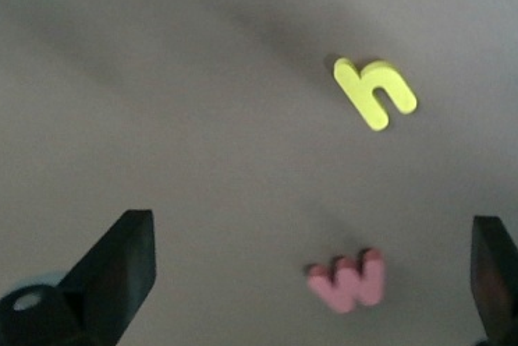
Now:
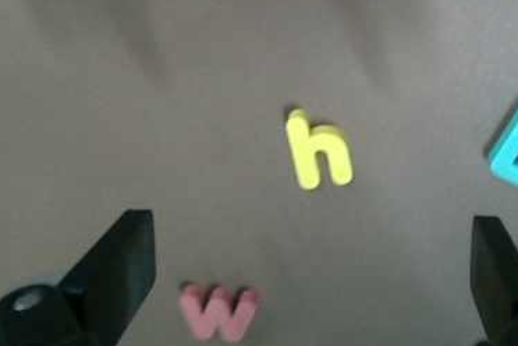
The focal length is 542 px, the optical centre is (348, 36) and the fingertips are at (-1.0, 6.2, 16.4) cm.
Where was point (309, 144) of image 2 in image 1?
[363, 86]
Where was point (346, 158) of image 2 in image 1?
[403, 85]
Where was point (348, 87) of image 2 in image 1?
[377, 17]
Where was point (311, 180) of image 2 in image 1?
[380, 120]
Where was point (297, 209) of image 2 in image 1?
[380, 154]
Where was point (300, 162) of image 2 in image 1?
[362, 107]
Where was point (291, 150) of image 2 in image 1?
[349, 99]
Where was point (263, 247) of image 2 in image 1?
[364, 204]
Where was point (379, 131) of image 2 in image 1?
[425, 47]
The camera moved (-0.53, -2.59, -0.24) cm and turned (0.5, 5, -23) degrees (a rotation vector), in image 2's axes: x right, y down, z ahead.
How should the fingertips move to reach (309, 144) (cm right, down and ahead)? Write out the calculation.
Same point in image 1: (363, 86)
Lens distortion: small
Corrected for the turn = (363, 86) rotated by (-0.5, -5, 23) degrees = (295, 83)
Shift in y = 83 - 144 = -61 px
Pixels from centre = 83 - 36 = 47 px
Depth = (focal length * move down - pixels from centre * move ahead) / shift = (542 * (-2.59) - 47 * (-0.24)) / (-61) = (-1403.78 - (-11.28)) / (-61) = -1392.5 / (-61) = 22.8 cm
Right of the camera = (x - centre x) * depth / focal length = (309 - 348) * 22.8 / 542 = -1.6 cm
Down from the camera = (y - centre y) * depth / focal length = (144 - 36) * 22.8 / 542 = 4.5 cm
From the fingertips = (right, down, depth) - fingertips = (-1.6, 4.5, 22.8) - (-1.0, 6.2, 16.4) = (-0.6, -1.7, 6.4) cm
Between the fingers? no
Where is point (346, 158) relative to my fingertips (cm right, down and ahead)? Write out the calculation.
Same point in image 1: (403, 85)
Lens distortion: small
Corrected for the turn = (403, 85) rotated by (-0.5, -5, 23) degrees = (332, 98)
Shift in y = 98 - 158 = -60 px
Pixels from centre = 98 - 36 = 62 px
Depth = (focal length * move down - pixels from centre * move ahead) / shift = (542 * (-2.59) - 62 * (-0.24)) / (-60) = (-1403.78 - (-14.88)) / (-60) = -1388.9 / (-60) = 23.1 cm
Right of the camera = (x - centre x) * depth / focal length = (346 - 348) * 23.1 / 542 = -0.1 cm
Down from the camera = (y - centre y) * depth / focal length = (158 - 36) * 23.1 / 542 = 5.2 cm
From the fingertips = (right, down, depth) - fingertips = (-0.1, 5.2, 23.1) - (-1.0, 6.2, 16.4) = (0.9, -1.0, 6.7) cm
Between the fingers? no
